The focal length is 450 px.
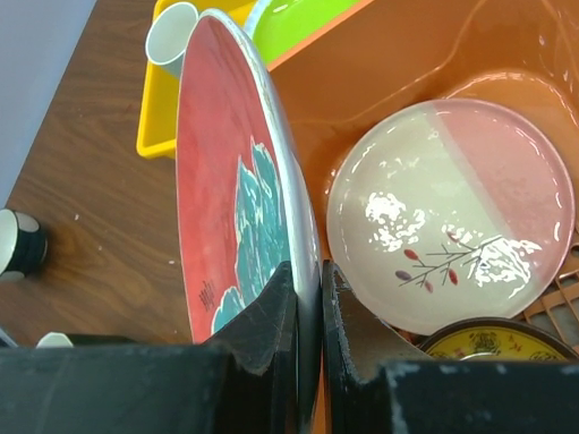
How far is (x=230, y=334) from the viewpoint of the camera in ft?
0.281

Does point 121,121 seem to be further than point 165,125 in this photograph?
Yes

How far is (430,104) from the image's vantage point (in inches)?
15.83

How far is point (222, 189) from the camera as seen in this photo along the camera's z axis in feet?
0.805

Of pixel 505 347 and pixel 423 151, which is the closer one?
pixel 505 347

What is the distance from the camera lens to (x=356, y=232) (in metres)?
0.418

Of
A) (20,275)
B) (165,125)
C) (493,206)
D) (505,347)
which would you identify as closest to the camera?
(505,347)

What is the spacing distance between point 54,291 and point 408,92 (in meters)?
0.600

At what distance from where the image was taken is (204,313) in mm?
266

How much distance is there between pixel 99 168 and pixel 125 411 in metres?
0.751

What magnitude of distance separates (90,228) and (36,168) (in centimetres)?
22.2

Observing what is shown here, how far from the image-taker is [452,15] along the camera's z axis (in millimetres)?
333

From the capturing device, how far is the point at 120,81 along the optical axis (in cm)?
74.9

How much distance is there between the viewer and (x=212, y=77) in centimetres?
22.4

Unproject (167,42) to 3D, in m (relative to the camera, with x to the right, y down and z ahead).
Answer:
(-0.149, -0.214, 0.552)

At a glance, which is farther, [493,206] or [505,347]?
[493,206]

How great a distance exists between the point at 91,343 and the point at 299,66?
366mm

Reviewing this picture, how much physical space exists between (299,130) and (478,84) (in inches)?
6.65

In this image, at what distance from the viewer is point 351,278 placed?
409 mm

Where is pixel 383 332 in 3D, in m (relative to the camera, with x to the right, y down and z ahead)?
(0.018, 0.022, 0.085)

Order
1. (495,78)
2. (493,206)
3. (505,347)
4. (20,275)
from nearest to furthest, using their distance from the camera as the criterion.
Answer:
1. (505,347)
2. (493,206)
3. (495,78)
4. (20,275)

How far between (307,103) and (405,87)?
0.302 ft

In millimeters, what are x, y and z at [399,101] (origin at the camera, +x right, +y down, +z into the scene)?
(102, -107, 409)
